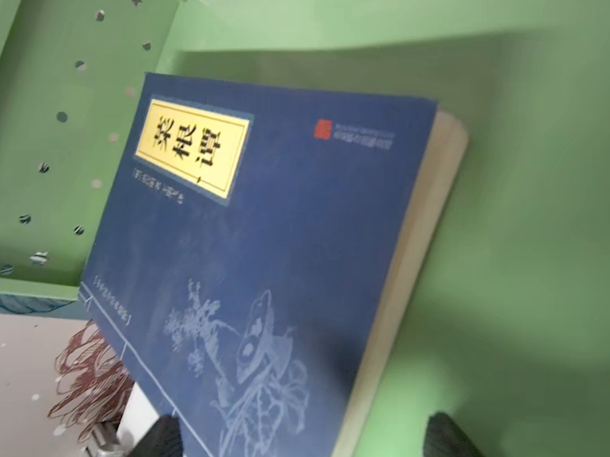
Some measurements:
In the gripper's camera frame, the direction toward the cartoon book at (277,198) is up.
